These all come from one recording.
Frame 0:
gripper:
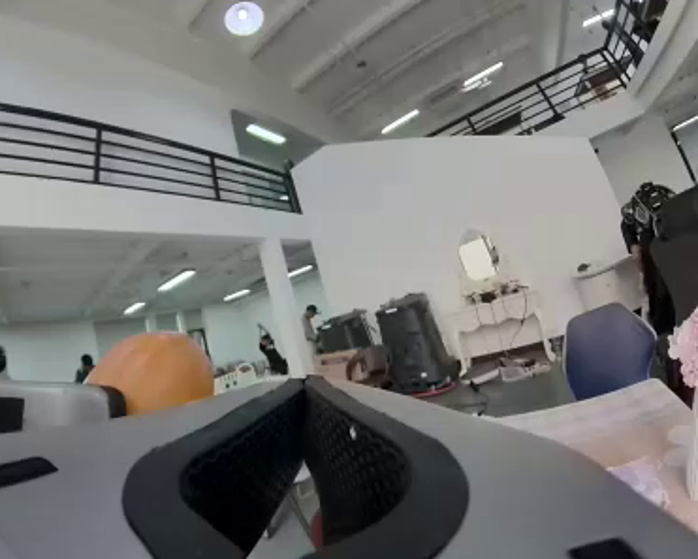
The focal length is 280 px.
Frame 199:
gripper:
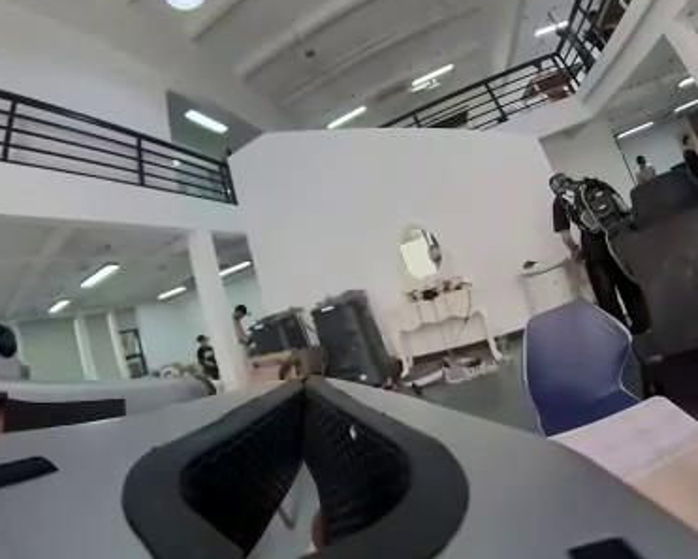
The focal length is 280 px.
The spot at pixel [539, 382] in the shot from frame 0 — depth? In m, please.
approximately 2.24 m
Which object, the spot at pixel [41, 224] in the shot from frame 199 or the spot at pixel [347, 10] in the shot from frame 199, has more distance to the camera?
the spot at pixel [347, 10] in the shot from frame 199
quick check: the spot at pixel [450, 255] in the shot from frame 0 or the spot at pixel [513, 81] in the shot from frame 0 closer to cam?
the spot at pixel [450, 255] in the shot from frame 0
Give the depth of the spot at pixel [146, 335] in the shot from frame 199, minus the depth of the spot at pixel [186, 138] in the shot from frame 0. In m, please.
3.05 m
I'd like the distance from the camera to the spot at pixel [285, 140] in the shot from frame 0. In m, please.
approximately 5.03 m
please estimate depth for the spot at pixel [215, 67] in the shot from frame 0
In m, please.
approximately 3.40 m
